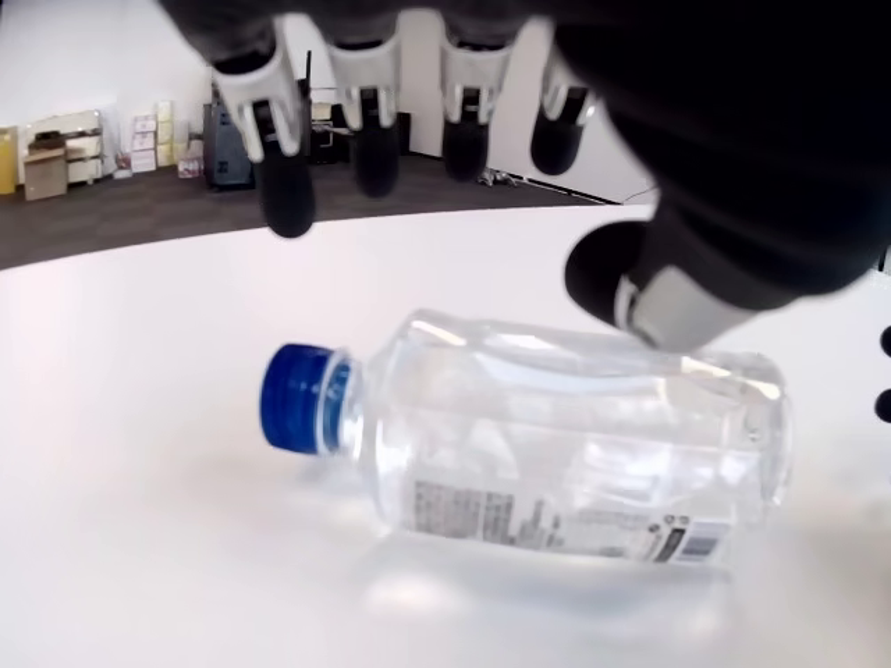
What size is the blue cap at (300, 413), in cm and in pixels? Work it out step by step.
Physical size ≈ 2.8 cm
Endpoints: (294, 451), (311, 347)
Apparent size = √((311 - 294)² + (451 - 347)²) = 105 px
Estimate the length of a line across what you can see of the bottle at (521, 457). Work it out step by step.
Physical size ≈ 5.2 cm
Endpoints: (510, 545), (539, 327)
Apparent size = √((539 - 510)² + (545 - 327)²) = 220 px
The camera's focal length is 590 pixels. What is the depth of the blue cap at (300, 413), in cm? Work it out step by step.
Depth = focal length · physical size / apparent size = 590 · 2.8 / 105 = 15.7 cm
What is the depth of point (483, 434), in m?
0.124
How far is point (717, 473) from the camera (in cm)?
11.7
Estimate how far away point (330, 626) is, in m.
0.123
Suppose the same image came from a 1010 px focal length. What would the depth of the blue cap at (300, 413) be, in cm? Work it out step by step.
Depth = focal length · physical size / apparent size = 1010 · 2.8 / 105 = 26.9 cm
